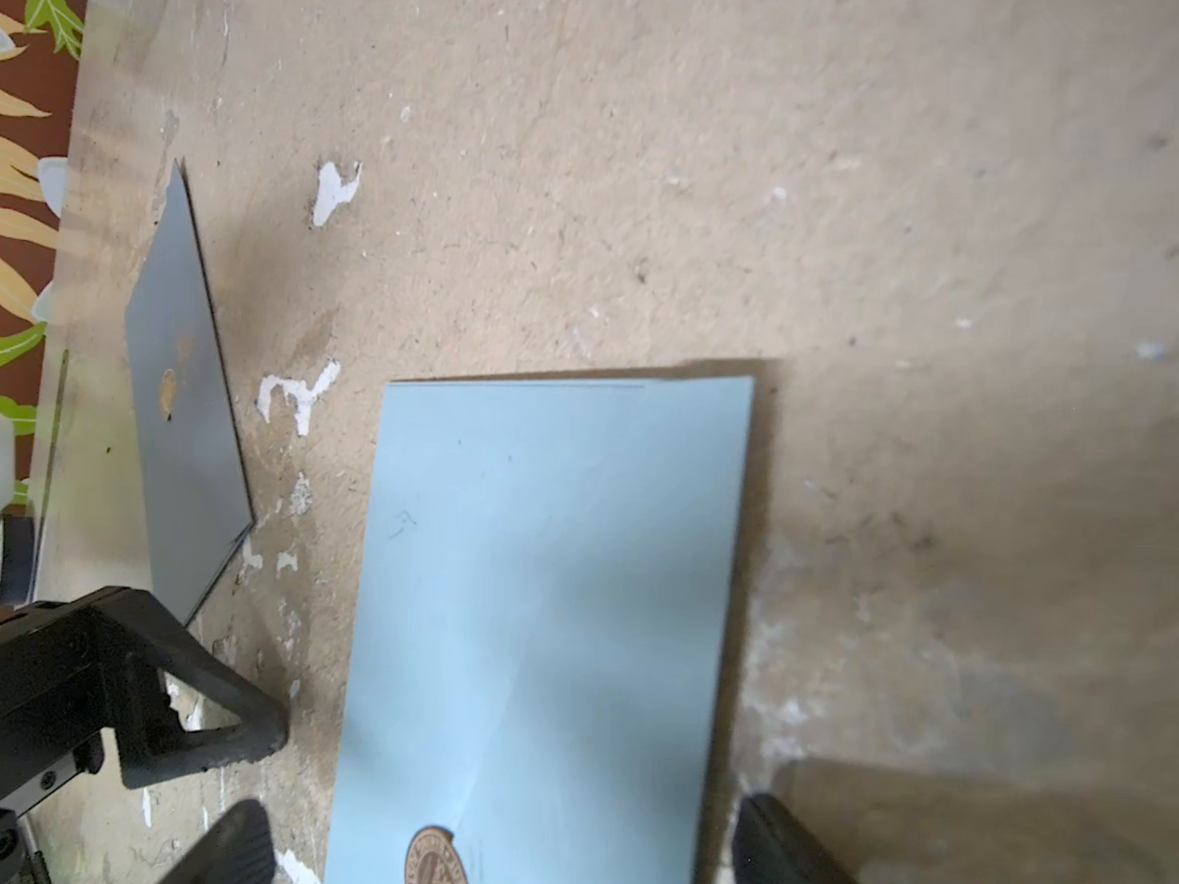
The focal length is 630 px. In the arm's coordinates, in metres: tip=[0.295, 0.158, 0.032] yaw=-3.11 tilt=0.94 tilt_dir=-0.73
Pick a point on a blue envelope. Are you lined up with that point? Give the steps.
Blue envelope: at (556, 495)
Going straight down, the gripper lands at: (611, 789)
Offset right in the picture ~ -0.013 m
Offset up in the picture ~ 0.051 m
Picture right, in the arm's axes = (cos(yaw), sin(yaw)) = (cos(-3.11), sin(-3.11)) = (-1.000, -0.032)
Picture up, in the arm's axes = (-sin(yaw), cos(yaw)) = (0.032, -1.000)
Move = offset right * picture right + offset up * picture up = -0.013 * (-1.000, -0.032) + 0.051 * (0.032, -1.000) = (0.015, -0.051) m
New position = tip + move = (0.295, 0.158) + (0.015, -0.051) = (0.310, 0.107) m
Length of the move = sqrt(0.015**2 + (-0.051)**2) = 0.053 m
Lined up (within 0.02 m)? 0.053 >= 0.02, so no
